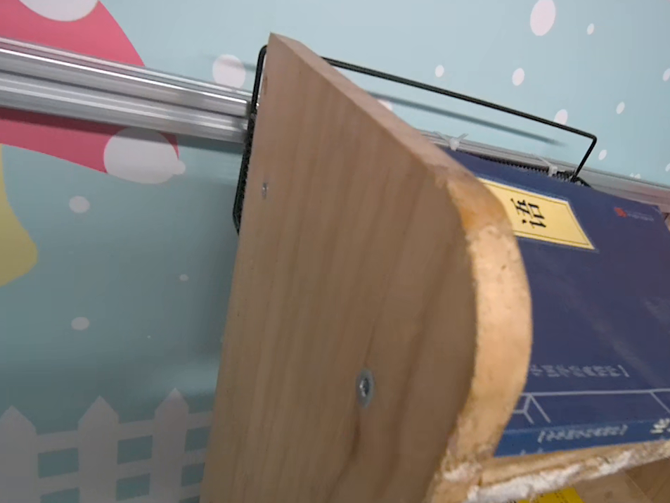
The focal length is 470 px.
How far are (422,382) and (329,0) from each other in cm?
35.0

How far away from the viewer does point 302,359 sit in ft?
0.568

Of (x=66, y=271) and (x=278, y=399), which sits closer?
(x=278, y=399)

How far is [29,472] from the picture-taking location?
0.465m

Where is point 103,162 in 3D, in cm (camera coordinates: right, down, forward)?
(-15.9, -5.7, 37.9)

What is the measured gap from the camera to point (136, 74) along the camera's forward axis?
0.336 m

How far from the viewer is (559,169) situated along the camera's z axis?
49.2 cm

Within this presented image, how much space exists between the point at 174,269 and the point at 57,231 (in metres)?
0.083

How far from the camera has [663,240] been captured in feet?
0.737

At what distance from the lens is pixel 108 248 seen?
1.334 feet

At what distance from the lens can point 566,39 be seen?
47.1cm

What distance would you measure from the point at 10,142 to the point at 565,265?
35.3cm

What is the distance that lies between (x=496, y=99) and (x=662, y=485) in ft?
1.279

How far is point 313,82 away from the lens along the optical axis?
180 millimetres

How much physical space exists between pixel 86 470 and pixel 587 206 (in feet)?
1.640

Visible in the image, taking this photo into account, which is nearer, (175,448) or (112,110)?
(112,110)

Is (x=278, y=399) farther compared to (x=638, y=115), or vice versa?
(x=638, y=115)

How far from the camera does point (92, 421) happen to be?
46.8 cm

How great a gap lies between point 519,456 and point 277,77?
18.1 centimetres

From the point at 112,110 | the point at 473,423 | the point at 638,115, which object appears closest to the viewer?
the point at 473,423

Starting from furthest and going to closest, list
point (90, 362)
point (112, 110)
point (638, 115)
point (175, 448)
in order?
point (638, 115)
point (175, 448)
point (90, 362)
point (112, 110)

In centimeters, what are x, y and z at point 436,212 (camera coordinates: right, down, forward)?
(2.3, -0.8, 10.0)

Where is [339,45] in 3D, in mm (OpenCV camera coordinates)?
(9, -153, 400)
